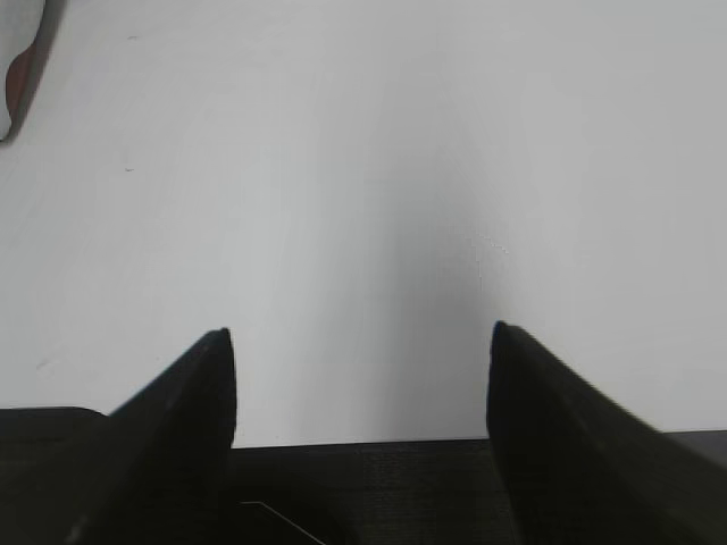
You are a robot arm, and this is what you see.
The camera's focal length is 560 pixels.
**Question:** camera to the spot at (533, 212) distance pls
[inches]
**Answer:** 13.7 in

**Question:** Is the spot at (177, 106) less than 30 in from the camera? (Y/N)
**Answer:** Y

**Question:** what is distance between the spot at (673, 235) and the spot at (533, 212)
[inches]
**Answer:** 3.3 in

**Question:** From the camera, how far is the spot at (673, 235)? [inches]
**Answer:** 13.5 in

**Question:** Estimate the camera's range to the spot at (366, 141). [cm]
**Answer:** 36.3 cm

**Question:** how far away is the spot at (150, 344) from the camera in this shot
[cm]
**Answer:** 32.5 cm

